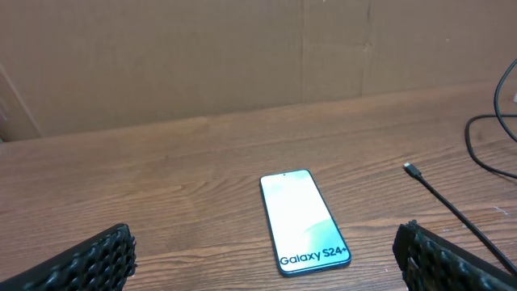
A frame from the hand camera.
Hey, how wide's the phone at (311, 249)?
~7.3 centimetres.
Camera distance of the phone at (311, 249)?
~27.4 centimetres.
